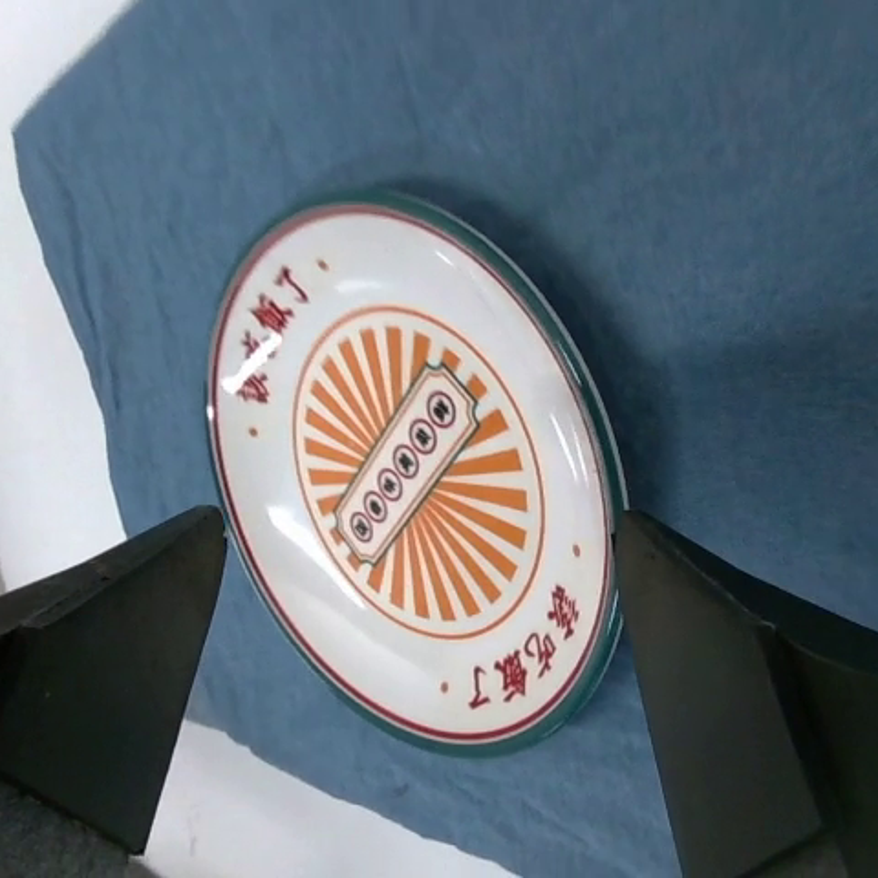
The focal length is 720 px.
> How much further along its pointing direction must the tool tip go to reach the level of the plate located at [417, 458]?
0.077 m
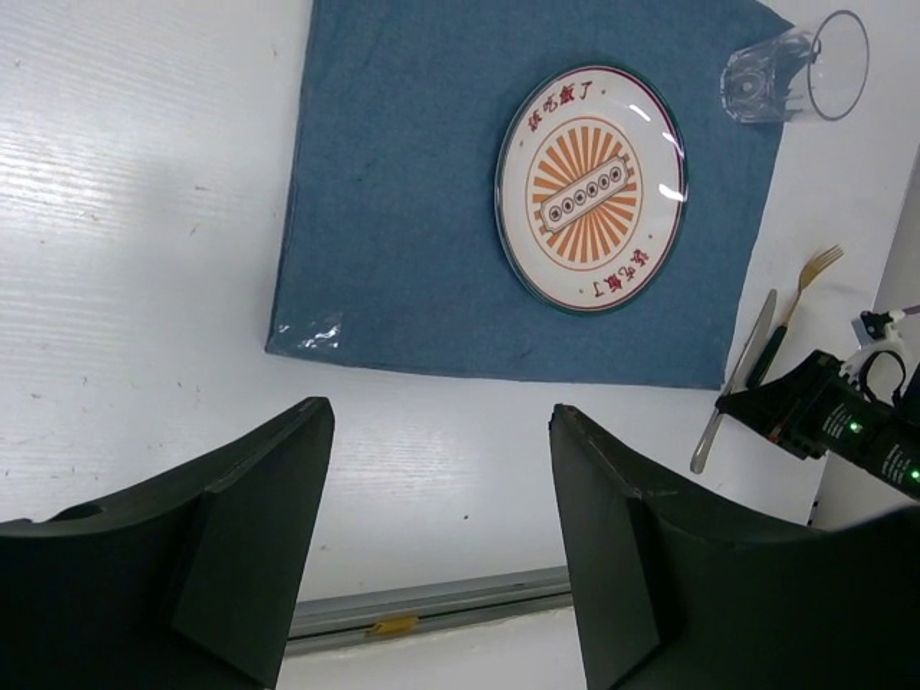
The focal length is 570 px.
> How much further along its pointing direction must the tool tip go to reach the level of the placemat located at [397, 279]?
0.216 m
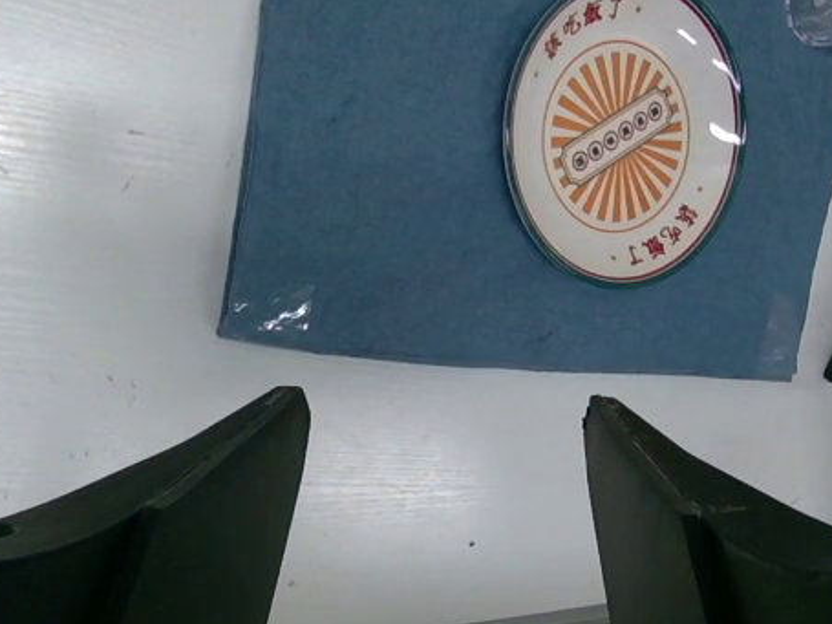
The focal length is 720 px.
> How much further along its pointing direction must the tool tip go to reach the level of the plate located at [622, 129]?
0.326 m
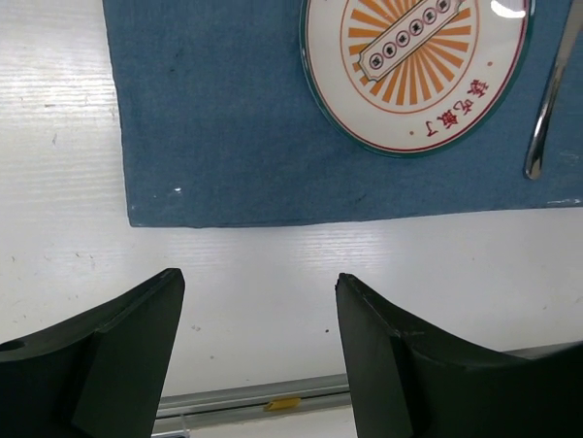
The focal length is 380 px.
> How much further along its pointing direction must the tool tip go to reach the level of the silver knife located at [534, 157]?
0.220 m
